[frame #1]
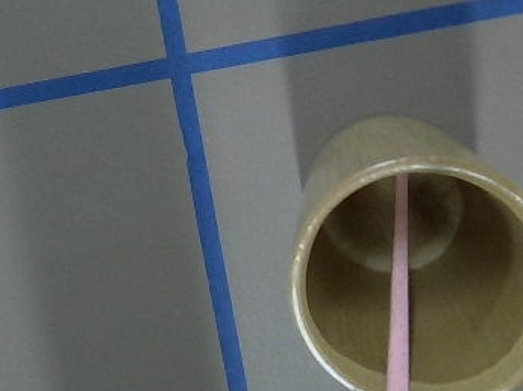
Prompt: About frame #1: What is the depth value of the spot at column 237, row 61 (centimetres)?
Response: 33.0

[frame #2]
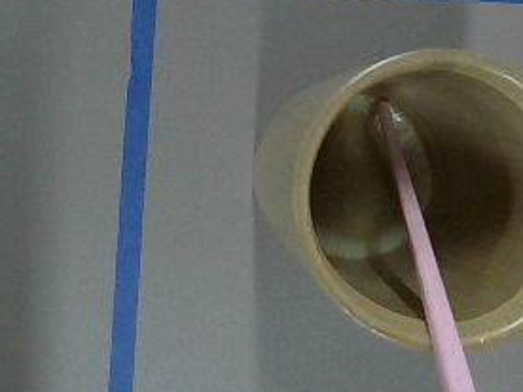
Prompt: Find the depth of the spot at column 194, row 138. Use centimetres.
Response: 35.9

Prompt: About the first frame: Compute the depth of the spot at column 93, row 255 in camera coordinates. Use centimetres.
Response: 35.7

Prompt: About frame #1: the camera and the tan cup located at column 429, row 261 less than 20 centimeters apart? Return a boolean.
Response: False

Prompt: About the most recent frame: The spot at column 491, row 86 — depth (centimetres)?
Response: 24.2

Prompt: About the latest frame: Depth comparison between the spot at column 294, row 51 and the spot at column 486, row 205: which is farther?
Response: spot at column 294, row 51

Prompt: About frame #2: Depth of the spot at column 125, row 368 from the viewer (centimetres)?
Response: 36.5

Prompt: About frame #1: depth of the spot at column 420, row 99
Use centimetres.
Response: 32.7

